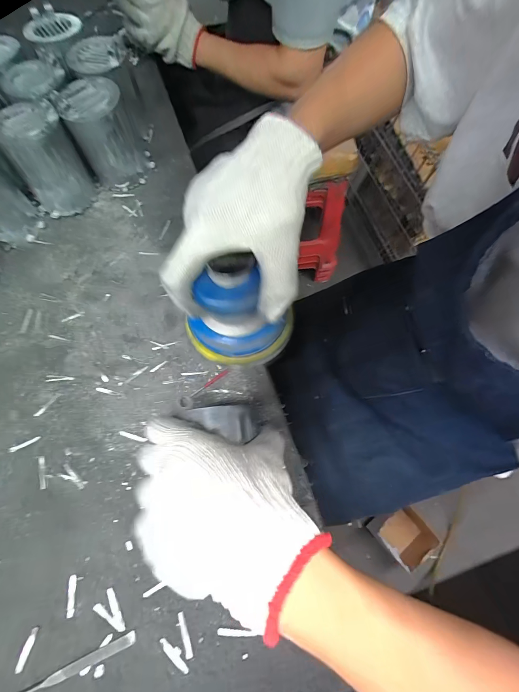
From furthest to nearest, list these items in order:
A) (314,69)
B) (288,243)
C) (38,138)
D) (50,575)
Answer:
(314,69), (38,138), (50,575), (288,243)

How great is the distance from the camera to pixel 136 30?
22.45 inches

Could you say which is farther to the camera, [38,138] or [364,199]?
[364,199]

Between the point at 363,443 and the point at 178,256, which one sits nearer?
the point at 178,256

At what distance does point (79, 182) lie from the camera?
0.458 meters

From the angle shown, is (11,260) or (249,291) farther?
(11,260)

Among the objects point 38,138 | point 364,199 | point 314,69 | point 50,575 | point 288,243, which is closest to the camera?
point 288,243

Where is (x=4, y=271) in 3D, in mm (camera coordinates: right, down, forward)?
(-387, -114, 440)

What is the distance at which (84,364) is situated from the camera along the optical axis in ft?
1.270

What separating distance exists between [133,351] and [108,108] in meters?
0.325

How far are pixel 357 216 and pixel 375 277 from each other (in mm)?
946

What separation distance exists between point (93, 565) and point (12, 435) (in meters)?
0.181

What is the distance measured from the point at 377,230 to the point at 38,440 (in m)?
1.385

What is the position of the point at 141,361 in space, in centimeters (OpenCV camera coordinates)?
(-15.4, 2.0, 38.7)

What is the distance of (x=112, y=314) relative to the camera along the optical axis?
0.413 m

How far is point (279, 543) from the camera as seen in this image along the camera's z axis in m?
0.170

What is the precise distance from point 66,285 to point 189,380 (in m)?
0.240

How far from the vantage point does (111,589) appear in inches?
11.95

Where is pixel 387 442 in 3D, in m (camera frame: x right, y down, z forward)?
(0.175, 0.132, 0.420)

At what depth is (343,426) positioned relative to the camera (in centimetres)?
43.8

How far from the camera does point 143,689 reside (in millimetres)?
276

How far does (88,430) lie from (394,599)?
342 mm

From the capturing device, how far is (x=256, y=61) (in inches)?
20.95
